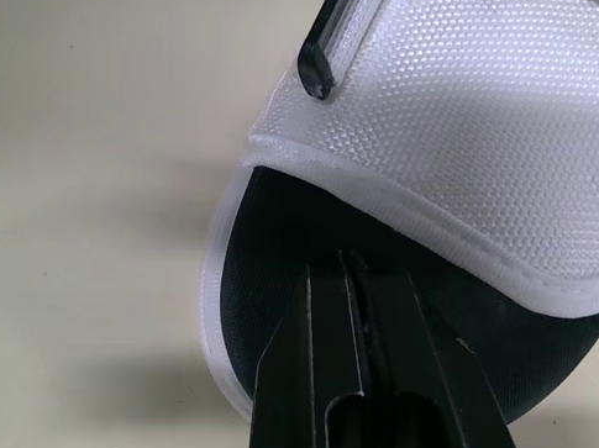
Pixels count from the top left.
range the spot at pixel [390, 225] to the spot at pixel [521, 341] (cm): 4
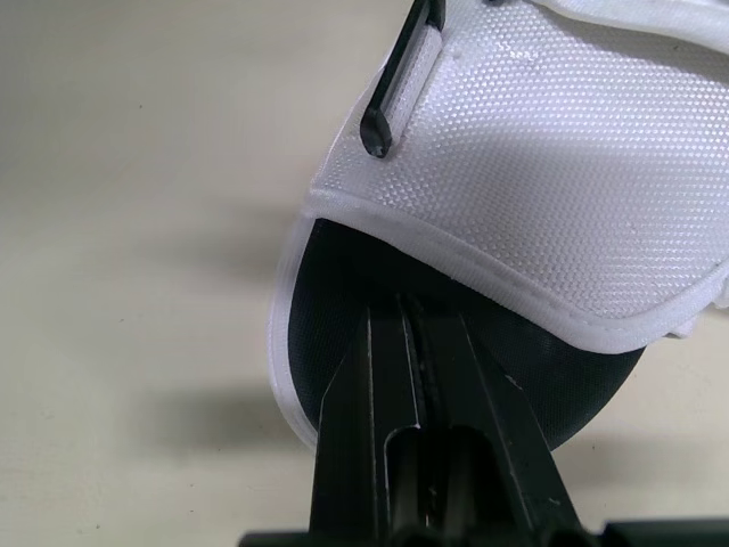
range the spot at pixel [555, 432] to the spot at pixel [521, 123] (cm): 7
